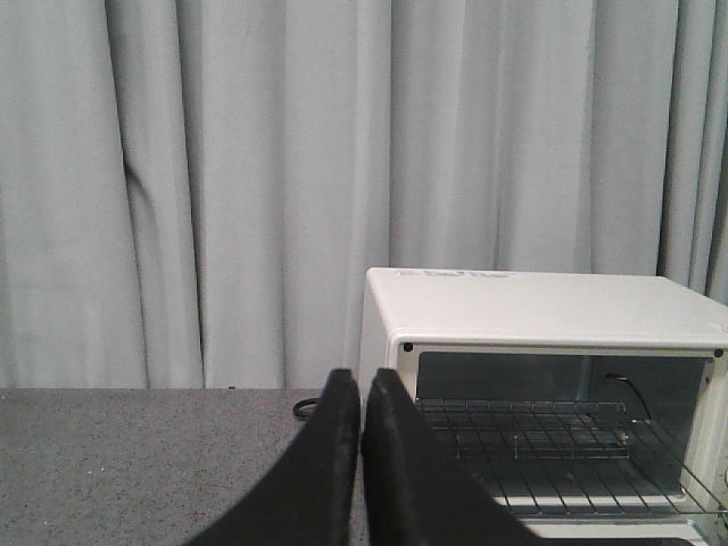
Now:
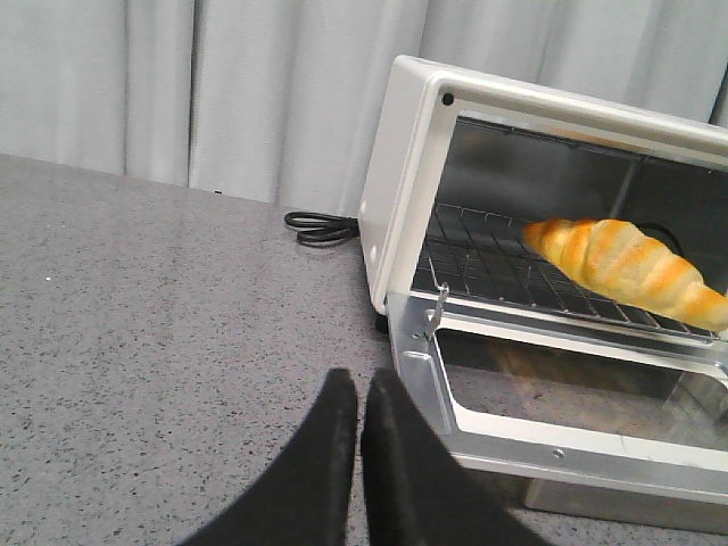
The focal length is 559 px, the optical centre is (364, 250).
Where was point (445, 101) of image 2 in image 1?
[406, 349]
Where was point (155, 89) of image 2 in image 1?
[167, 311]
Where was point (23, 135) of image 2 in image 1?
[56, 368]
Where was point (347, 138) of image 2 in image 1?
[339, 320]
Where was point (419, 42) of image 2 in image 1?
[388, 233]
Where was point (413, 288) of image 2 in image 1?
hidden
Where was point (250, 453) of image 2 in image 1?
out of view
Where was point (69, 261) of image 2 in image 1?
[112, 510]
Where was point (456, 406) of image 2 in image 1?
out of view
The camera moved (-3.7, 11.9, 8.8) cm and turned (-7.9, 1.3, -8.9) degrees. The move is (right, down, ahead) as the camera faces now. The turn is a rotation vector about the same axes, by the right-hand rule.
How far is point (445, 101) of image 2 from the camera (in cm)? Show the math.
Same point in image 1: (406, 349)
Lens distortion: small
With the camera's turn undone = (406, 349) rotated by (7.9, -1.3, 8.9) degrees = (383, 275)
Parallax in y = 275 − 101 = 174 px
Pixels from centre = 275 − 250 = 25 px
Depth = (focal length × move down − pixels from centre × move ahead) ÷ parallax = (559 × 11.9 − 25 × 8.8) ÷ 174 = (6652.1 − 220) ÷ 174 = 6432.1 ÷ 174 = 37.0 cm
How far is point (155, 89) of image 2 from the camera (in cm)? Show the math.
Same point in image 1: (167, 311)
Lens distortion: small
With the camera's turn undone = (167, 311) rotated by (7.9, -1.3, 8.9) degrees = (152, 202)
Parallax in y = 202 − 89 = 113 px
Pixels from centre = 202 − 250 = -48 px
Depth = (focal length × move down − pixels from centre × move ahead) ÷ parallax = (559 × 11.9 − (-48) × 8.8) ÷ 113 = (6652.1 − (-422.4)) ÷ 113 = 7074.5 ÷ 113 = 62.6 cm
